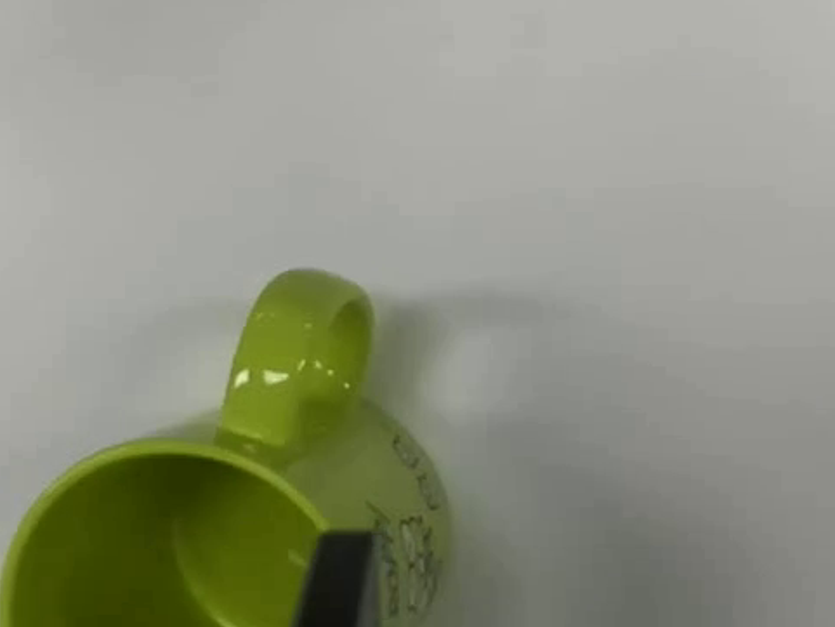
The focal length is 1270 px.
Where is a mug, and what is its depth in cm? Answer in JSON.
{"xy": [162, 542], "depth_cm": 34.8}
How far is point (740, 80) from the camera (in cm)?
33.1
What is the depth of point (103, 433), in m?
0.376
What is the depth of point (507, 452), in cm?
35.8
